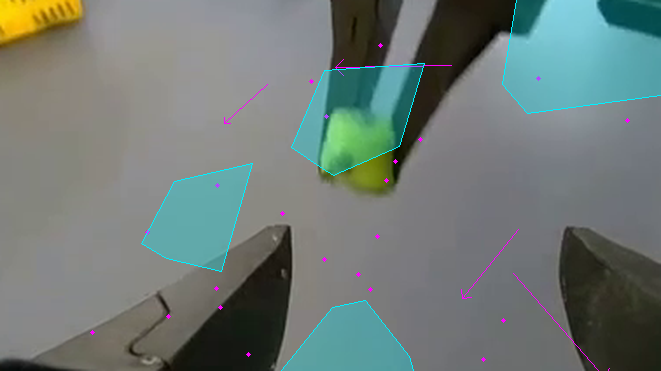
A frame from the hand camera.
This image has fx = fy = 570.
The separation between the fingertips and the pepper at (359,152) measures 2.4 inches.
